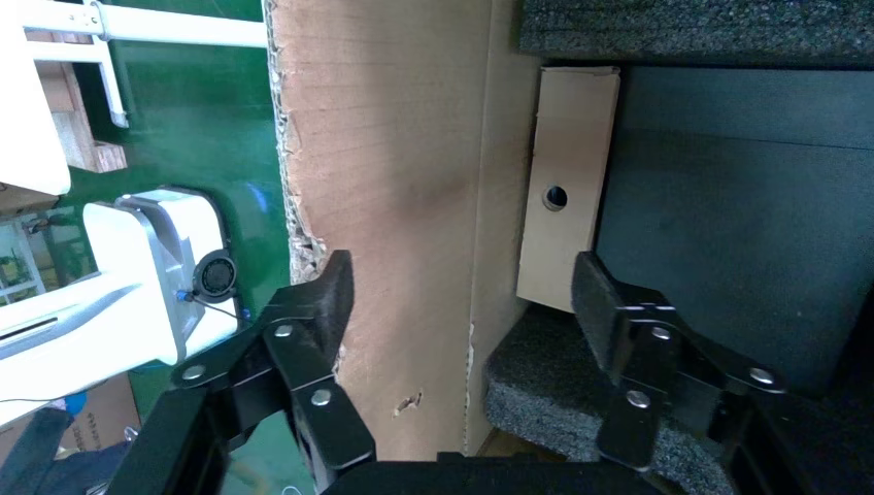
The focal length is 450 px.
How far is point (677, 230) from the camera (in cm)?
29.5
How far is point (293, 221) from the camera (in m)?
0.156
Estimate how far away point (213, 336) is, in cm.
170.2
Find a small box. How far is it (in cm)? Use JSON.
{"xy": [569, 175], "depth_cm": 31.6}
